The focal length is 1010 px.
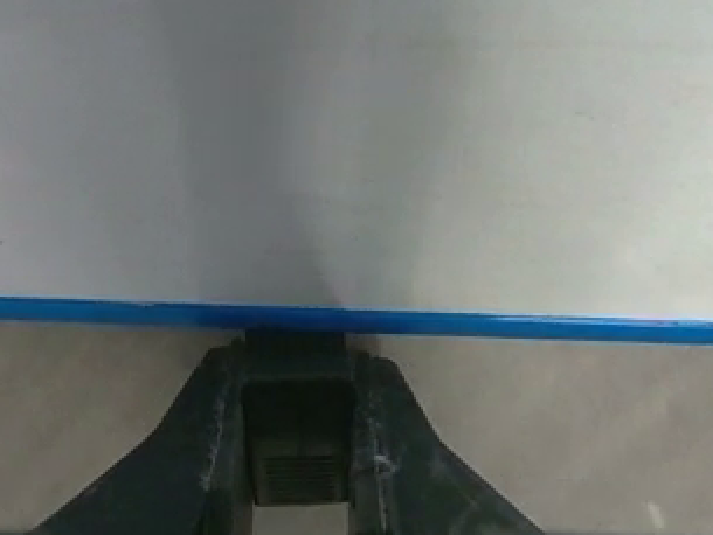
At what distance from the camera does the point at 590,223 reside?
0.113 metres

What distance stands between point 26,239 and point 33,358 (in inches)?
1.21

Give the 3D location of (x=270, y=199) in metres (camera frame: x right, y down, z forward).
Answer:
(-0.010, -0.008, 0.113)

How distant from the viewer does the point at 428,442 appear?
10.7 cm

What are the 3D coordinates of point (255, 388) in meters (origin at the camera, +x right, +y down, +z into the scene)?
(-0.013, 0.015, 0.127)

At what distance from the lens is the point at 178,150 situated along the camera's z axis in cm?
10.7

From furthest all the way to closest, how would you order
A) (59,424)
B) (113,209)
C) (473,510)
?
(59,424) → (113,209) → (473,510)

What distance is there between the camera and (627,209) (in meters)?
0.110

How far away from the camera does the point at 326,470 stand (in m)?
0.131

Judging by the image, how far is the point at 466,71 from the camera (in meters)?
0.095

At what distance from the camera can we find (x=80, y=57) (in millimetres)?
96

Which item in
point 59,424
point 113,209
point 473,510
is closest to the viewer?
point 473,510

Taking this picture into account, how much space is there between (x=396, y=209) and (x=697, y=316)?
4.2 centimetres

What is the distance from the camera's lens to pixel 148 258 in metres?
0.124

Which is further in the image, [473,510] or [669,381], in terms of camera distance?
[669,381]

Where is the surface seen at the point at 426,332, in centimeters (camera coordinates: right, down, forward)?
(0.9, 0.9, 13.8)

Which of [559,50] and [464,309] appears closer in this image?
[559,50]

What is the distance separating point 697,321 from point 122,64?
0.253ft

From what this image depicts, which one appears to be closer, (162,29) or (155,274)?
(162,29)

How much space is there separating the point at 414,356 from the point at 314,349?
20 millimetres

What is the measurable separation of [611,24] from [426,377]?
74 millimetres

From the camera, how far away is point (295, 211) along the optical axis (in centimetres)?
11.5
